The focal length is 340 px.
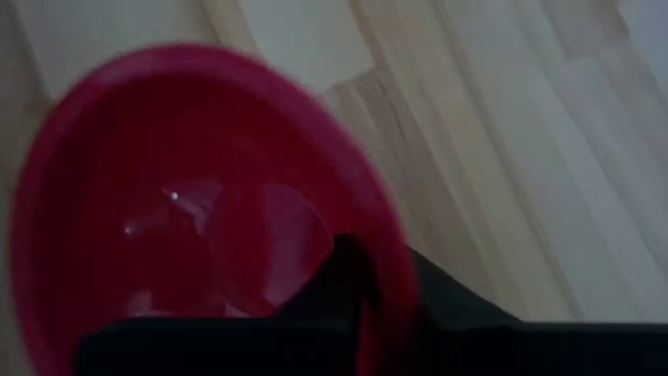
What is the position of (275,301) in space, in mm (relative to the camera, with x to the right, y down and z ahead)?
(-21, 39, 120)

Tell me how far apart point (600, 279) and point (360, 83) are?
4.56 inches

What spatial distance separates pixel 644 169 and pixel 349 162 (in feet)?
0.390

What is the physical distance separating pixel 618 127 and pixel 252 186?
13.8 cm

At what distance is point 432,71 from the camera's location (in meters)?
0.130

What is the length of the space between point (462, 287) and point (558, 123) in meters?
0.093

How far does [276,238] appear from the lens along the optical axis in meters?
0.120

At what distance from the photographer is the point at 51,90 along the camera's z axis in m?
0.135

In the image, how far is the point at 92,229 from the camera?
117 millimetres

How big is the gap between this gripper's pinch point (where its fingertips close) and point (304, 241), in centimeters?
2.4

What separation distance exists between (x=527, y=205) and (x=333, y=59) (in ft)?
0.303

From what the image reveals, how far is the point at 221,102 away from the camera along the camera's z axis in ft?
0.336

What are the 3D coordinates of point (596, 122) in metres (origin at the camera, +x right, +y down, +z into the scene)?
(0.098, -0.025, 0.126)

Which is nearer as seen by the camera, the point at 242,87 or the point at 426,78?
the point at 242,87

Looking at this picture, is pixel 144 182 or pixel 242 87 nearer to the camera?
pixel 242 87

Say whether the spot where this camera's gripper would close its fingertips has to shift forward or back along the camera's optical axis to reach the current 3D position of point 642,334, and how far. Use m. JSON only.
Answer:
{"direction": "back", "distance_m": 0.075}

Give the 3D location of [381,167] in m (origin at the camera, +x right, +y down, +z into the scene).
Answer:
(0.017, -0.008, 0.129)

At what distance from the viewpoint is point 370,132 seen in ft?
0.426

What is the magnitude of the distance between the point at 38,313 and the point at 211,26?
116mm

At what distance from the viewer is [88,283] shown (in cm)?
11.6

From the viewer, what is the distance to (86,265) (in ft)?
0.381

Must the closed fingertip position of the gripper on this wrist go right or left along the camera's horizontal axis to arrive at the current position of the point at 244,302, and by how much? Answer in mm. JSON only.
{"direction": "left", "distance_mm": 43}

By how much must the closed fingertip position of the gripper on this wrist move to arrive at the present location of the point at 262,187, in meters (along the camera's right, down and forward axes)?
(-0.036, -0.019, 0.011)

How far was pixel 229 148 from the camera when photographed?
0.116 m
